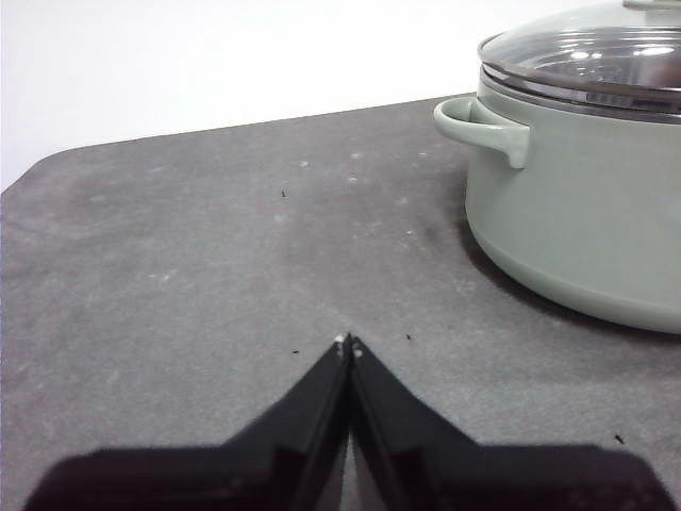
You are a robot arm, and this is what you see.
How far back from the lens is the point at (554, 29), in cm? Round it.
It's about 37 cm away.
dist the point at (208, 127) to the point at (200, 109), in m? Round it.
0.03 m or so.
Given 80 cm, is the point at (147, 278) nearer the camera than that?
yes
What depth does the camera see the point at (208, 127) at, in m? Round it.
I'd estimate 0.74 m.
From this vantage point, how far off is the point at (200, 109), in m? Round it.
Maybe 0.73 m.
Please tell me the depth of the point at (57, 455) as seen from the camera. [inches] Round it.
The camera is 10 in from the point at (57, 455).
